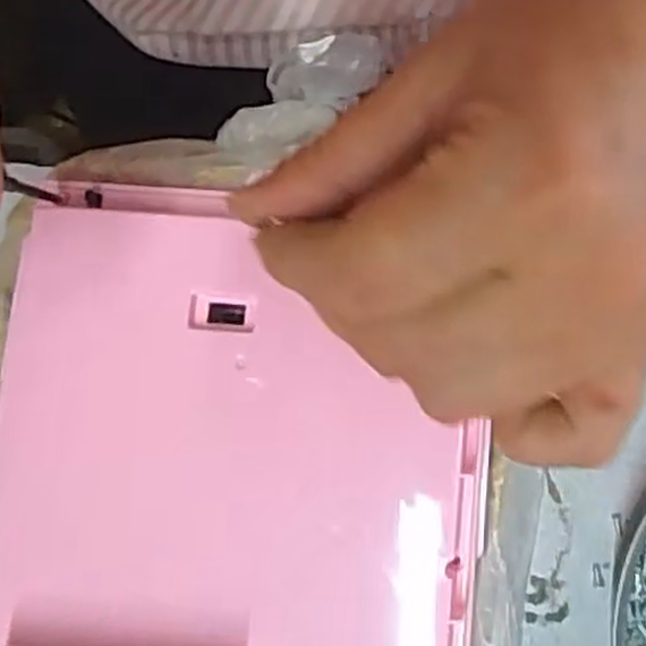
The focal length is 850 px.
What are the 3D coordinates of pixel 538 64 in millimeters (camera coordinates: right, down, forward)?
(40, -48, 152)

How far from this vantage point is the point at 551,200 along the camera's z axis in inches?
5.58

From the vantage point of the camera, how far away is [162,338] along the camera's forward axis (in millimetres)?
235

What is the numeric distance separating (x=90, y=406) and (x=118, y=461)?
0.016 metres

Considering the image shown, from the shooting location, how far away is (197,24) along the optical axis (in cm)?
33.1

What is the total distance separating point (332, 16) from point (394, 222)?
0.613 feet

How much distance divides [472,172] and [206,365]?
0.355 ft

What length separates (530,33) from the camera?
0.517ft

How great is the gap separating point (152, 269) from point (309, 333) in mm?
47

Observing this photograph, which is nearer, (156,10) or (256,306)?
(256,306)

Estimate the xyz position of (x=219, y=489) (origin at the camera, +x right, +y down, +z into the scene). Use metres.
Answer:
(-0.025, 0.041, 0.229)

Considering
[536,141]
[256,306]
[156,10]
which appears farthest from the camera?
[156,10]

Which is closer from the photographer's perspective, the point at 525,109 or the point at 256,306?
the point at 525,109

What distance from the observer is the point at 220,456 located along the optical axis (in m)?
0.229

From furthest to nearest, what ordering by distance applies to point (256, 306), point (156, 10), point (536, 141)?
point (156, 10), point (256, 306), point (536, 141)

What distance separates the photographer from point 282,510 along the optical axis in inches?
8.81

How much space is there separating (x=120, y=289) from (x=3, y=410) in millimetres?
41

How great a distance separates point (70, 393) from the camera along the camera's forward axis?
0.236 m

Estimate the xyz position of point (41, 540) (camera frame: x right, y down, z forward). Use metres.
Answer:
(-0.068, 0.053, 0.235)

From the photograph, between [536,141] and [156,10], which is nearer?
[536,141]

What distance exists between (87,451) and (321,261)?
97mm

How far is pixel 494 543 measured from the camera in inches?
9.27

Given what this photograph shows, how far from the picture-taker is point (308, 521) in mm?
222
